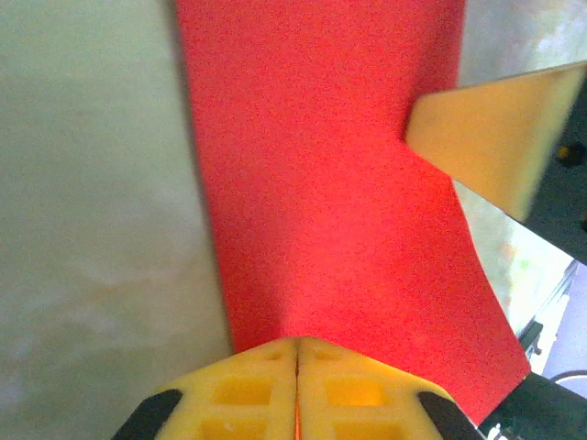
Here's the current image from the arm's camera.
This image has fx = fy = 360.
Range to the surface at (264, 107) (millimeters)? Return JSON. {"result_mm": 72}
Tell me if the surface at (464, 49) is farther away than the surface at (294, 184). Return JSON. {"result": true}
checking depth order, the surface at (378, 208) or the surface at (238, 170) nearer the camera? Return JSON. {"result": "surface at (238, 170)"}
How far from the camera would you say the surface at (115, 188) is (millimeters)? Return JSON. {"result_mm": 57}
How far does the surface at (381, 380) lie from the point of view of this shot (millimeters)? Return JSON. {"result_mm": 69}
